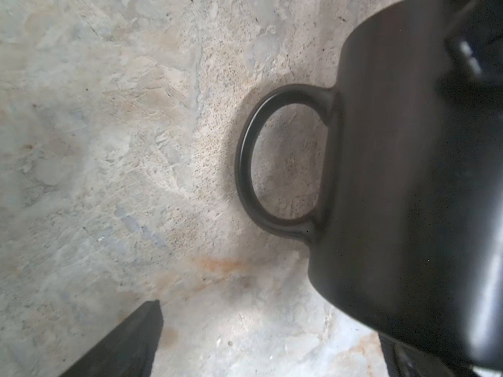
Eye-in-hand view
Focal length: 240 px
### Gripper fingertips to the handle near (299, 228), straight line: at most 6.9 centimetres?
Yes.

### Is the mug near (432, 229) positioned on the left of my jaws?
No.

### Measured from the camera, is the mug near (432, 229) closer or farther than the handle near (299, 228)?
closer

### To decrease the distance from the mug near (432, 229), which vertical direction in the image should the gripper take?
up

